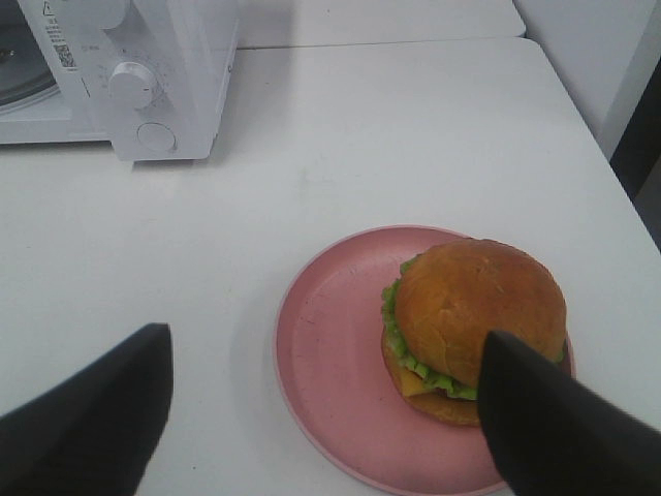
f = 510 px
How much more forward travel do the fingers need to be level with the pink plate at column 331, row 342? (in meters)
About 0.224 m along the axis.

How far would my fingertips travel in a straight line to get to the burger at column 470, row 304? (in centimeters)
It's 19.0 cm.

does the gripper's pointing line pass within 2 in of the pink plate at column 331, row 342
No.

